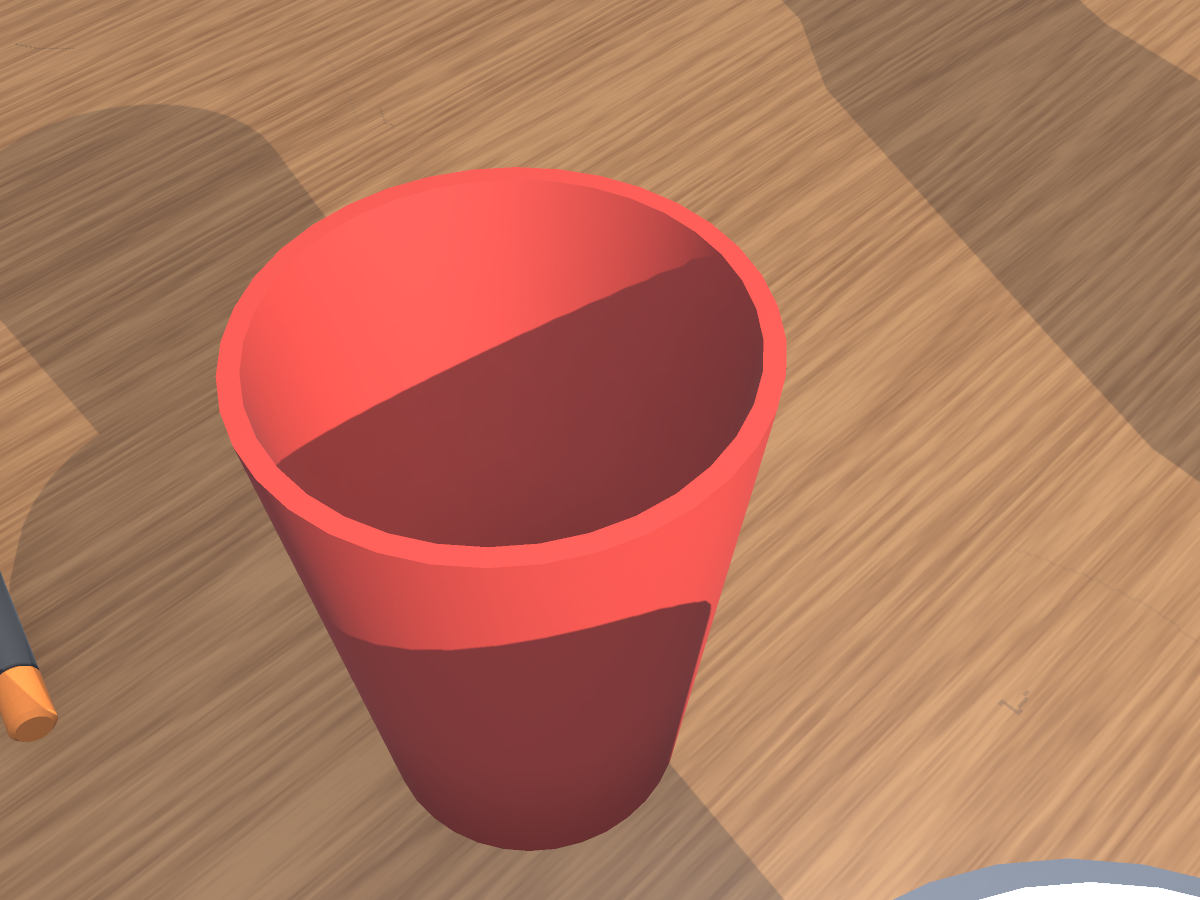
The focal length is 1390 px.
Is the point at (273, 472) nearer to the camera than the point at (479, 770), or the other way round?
The point at (273, 472).
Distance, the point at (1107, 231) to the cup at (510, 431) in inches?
Approx. 7.2 inches.
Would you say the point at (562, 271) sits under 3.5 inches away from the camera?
No.
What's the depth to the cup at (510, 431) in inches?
Approx. 9.4 inches.
